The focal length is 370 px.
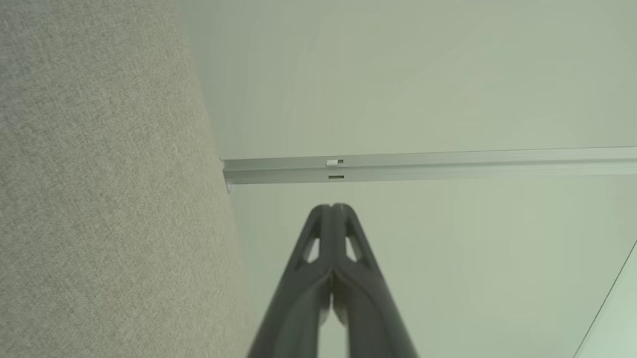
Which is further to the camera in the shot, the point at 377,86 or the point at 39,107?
the point at 377,86

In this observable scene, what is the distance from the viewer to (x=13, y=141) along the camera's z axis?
0.156 metres

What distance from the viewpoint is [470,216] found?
77.3 centimetres

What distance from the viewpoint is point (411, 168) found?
0.737 metres

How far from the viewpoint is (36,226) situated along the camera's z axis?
0.163m

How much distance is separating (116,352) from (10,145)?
0.433 feet

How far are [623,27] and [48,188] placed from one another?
0.778m

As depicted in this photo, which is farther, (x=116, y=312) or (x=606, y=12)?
(x=606, y=12)

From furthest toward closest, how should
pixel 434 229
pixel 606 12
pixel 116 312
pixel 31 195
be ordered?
pixel 434 229 > pixel 606 12 > pixel 116 312 > pixel 31 195

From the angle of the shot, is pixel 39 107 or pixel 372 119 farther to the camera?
pixel 372 119

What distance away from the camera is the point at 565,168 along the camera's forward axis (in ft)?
2.317

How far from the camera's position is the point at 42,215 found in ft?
0.550

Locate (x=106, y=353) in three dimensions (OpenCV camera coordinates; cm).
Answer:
(-12.2, 10.1, 20.1)

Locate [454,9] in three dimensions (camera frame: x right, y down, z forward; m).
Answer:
(0.220, -0.274, 0.585)

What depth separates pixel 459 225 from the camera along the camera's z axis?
78.2cm

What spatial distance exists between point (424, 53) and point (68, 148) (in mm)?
571

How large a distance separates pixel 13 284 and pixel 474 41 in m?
0.661

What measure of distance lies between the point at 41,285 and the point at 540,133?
2.487ft

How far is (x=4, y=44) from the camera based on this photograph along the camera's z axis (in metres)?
0.155

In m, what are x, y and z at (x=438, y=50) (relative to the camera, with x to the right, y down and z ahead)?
(0.205, -0.218, 0.617)

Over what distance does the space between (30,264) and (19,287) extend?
1.1cm

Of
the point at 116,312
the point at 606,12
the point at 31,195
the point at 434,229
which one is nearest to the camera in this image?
the point at 31,195

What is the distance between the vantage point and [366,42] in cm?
62.0
